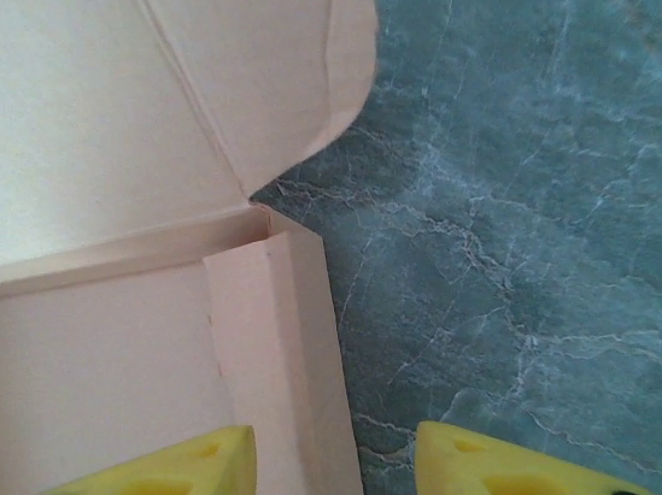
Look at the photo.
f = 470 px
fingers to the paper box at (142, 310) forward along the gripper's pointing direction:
2.5 in
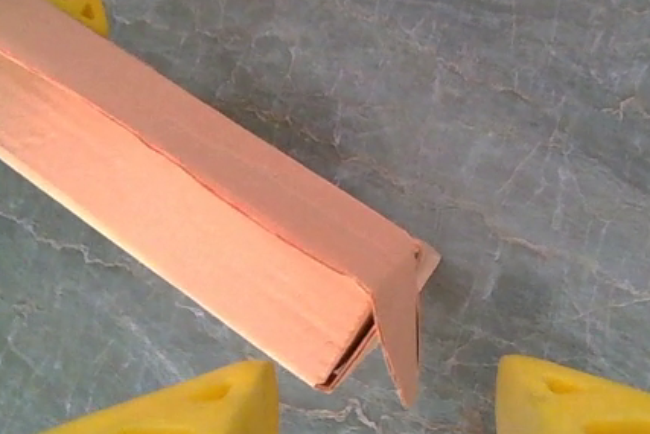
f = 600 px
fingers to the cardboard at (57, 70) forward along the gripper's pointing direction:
2.8 in
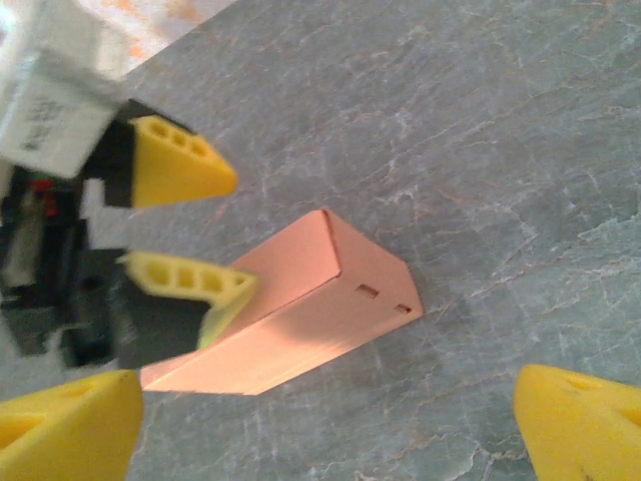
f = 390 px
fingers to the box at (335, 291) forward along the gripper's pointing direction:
3.5 in
